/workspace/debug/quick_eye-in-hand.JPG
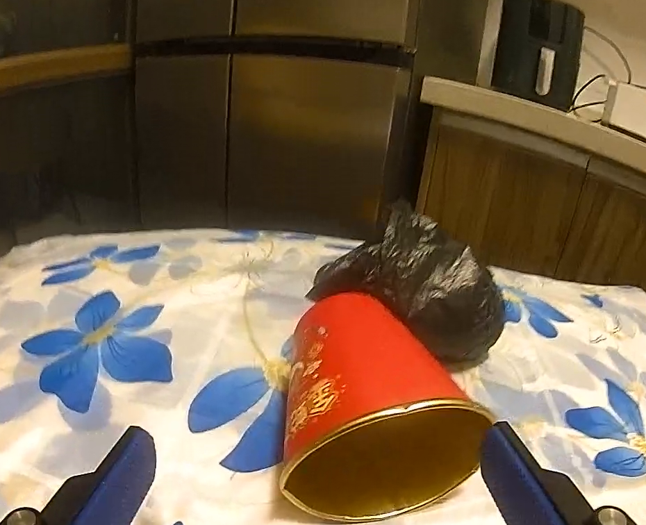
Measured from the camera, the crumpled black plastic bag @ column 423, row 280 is 22 cm away.
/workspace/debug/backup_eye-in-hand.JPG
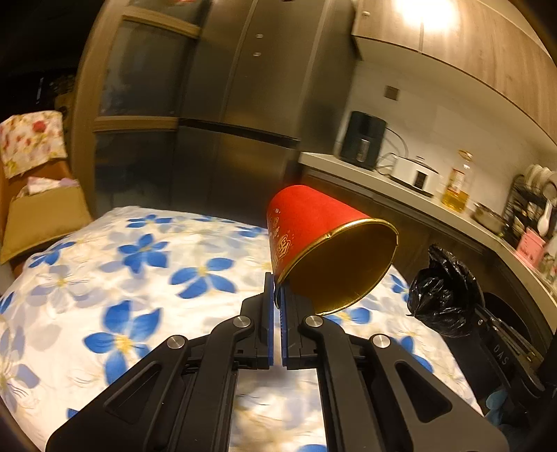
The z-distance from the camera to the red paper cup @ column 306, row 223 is 12 cm.
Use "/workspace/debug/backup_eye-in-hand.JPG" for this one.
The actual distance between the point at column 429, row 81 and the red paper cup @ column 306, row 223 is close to 155 cm.
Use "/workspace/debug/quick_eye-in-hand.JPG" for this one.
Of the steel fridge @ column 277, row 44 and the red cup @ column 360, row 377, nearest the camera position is the red cup.
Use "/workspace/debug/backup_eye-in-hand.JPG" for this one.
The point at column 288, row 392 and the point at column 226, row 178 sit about 90 cm from each other.
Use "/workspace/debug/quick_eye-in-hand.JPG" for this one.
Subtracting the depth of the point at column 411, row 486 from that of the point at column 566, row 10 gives 68 cm.
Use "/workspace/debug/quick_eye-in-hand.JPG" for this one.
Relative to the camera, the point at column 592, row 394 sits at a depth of 23 cm.
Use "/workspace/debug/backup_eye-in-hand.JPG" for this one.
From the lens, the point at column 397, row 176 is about 97 cm away.
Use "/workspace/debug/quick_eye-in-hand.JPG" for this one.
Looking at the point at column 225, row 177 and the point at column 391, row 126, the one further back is the point at column 225, row 177.
